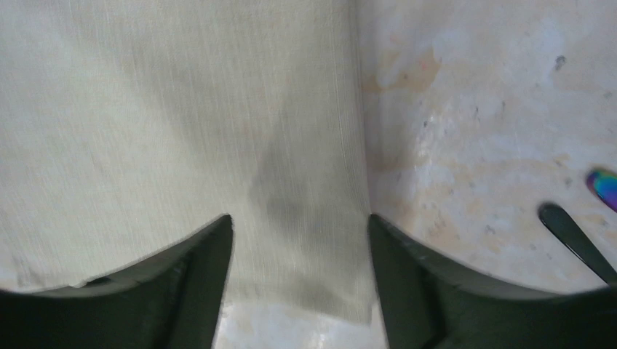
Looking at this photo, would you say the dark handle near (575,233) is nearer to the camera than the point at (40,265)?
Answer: yes
